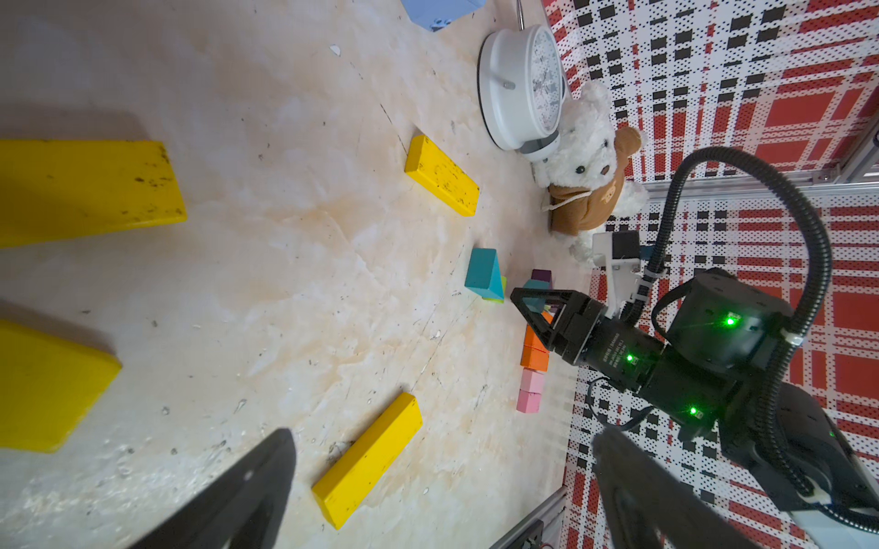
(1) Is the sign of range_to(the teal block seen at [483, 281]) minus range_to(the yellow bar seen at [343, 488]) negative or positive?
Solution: positive
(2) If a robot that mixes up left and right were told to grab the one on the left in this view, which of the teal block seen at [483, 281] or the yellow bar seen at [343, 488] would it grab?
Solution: the teal block
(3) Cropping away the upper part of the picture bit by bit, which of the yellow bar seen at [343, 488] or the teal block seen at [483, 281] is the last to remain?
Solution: the yellow bar
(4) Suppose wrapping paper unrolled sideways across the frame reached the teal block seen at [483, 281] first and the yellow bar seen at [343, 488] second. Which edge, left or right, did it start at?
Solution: right
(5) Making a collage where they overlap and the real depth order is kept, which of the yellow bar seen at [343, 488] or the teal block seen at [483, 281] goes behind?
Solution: the teal block
